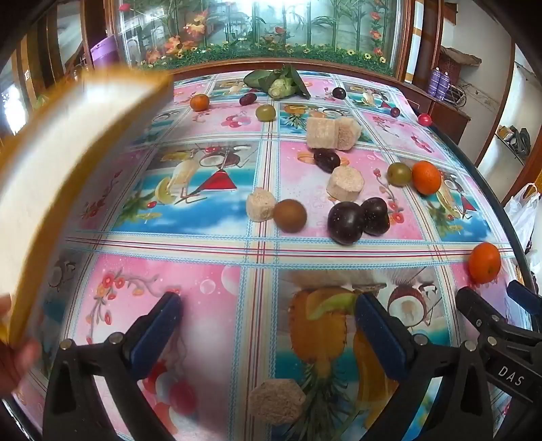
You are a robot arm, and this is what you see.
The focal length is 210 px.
camera to the brown round fruit @ <288, 213> distance pls

roughly 5in

Can you tell whether the brown round fruit @ <288, 213> is broader than 0.3in?

yes

What's the z-distance of the small orange @ <426, 175> from the camera?

roughly 6in

